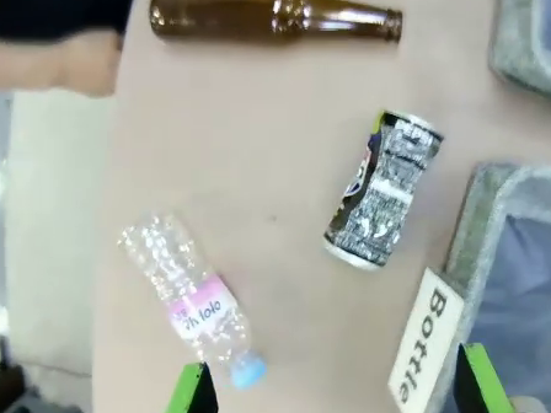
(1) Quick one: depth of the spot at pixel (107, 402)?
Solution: 0.439 meters
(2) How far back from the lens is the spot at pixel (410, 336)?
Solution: 0.335 meters
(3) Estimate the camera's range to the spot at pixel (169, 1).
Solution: 0.316 meters
